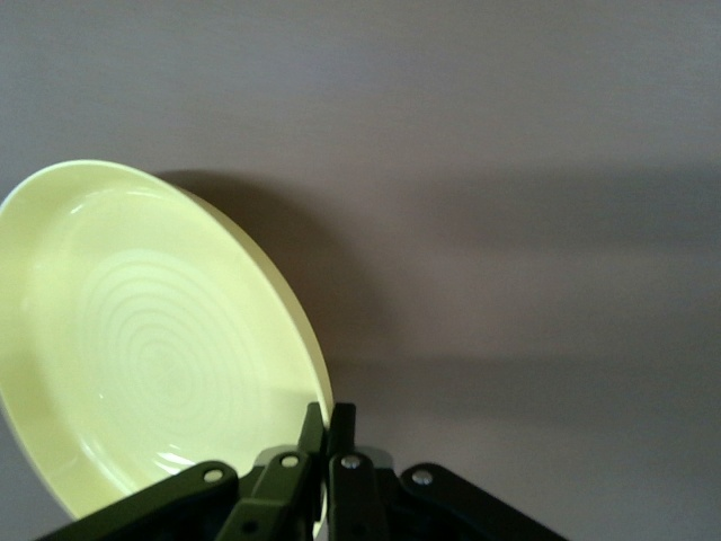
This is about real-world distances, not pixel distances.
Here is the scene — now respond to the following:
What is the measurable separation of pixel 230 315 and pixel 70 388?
10.5cm

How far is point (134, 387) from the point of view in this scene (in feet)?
0.676

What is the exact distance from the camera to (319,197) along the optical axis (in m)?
0.182

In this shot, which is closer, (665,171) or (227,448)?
(665,171)

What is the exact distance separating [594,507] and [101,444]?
9.52 inches

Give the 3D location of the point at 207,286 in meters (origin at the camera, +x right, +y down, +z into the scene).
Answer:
(-0.063, 0.006, 0.177)

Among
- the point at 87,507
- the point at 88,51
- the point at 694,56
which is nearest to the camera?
the point at 694,56

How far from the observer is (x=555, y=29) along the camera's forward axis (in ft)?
0.498

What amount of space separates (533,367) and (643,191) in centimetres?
8.3

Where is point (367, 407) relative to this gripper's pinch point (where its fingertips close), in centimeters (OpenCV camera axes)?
(1.3, 0.4, 4.3)

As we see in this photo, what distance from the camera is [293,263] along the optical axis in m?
0.193

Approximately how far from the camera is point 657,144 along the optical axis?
15.7cm

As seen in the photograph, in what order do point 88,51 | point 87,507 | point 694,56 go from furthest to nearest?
point 87,507 → point 88,51 → point 694,56

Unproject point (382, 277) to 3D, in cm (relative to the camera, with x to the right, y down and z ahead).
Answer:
(0.8, 0.2, 18.7)

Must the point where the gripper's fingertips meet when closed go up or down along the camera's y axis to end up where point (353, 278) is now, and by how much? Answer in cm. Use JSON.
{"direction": "up", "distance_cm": 5.7}

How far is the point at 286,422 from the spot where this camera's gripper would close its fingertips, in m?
0.026

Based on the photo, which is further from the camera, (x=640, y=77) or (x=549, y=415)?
(x=549, y=415)

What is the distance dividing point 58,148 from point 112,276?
6.4cm

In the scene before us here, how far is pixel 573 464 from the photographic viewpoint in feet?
0.656

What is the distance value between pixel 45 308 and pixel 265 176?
0.404 ft

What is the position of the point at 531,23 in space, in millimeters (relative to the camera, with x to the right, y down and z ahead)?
(59, -88, 152)

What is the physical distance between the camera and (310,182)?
7.11 inches

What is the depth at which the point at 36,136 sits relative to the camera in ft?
0.638

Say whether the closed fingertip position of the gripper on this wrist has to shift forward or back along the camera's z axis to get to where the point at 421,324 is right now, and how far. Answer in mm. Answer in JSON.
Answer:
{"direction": "forward", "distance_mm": 26}

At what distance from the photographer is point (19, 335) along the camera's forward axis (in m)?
0.203

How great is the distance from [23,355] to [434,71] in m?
0.225

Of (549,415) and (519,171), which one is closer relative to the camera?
(519,171)
